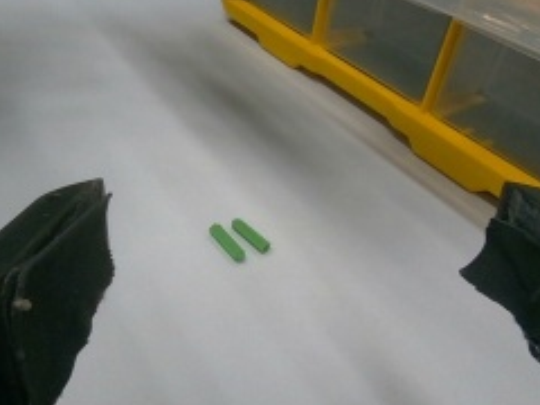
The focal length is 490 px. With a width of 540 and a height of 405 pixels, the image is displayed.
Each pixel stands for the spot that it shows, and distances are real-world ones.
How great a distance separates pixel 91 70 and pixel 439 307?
12.09 inches

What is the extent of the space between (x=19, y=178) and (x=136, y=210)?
0.074 meters

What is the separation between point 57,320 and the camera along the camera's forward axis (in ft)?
0.251

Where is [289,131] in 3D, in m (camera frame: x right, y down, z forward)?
(0.013, -0.050, 0.345)

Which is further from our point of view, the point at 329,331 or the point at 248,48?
the point at 248,48

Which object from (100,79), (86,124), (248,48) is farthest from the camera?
(248,48)

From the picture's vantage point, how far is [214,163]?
308mm

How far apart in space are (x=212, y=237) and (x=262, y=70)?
0.673 ft

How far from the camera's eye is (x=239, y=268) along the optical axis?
24.4 centimetres

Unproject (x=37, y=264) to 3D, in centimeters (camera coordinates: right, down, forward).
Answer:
(-3.4, 0.9, 7.0)

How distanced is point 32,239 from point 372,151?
0.946 ft

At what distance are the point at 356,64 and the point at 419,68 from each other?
60 millimetres

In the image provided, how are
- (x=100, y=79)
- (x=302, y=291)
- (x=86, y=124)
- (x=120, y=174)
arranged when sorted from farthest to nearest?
(x=100, y=79) > (x=86, y=124) > (x=120, y=174) > (x=302, y=291)

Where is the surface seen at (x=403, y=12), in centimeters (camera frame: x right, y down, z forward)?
(9.0, -12.8, 32.7)

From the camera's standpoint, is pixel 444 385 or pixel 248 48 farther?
pixel 248 48

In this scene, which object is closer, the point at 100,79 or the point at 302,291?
the point at 302,291

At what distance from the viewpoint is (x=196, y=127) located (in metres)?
0.337

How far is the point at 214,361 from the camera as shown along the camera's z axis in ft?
0.672

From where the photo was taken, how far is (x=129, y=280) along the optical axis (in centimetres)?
23.0

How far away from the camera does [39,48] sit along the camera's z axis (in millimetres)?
399

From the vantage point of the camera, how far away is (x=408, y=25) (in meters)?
0.329

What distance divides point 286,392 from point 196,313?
5.2 cm

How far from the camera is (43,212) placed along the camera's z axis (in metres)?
0.083
